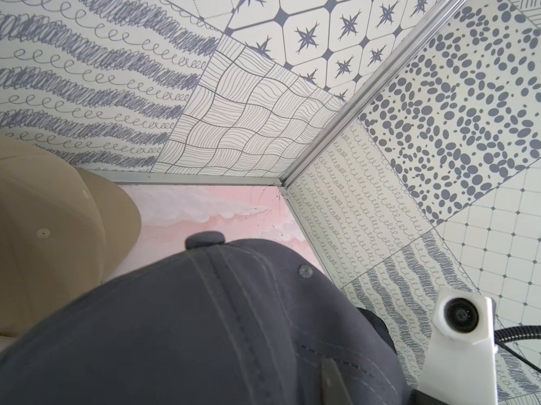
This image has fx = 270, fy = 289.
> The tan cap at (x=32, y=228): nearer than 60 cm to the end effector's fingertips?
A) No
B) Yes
B
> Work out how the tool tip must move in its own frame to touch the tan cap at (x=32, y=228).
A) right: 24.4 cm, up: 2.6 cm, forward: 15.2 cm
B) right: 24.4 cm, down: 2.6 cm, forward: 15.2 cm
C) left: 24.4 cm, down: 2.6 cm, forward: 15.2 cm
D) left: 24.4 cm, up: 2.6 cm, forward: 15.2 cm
C
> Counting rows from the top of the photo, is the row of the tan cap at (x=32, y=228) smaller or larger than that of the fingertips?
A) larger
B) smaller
B
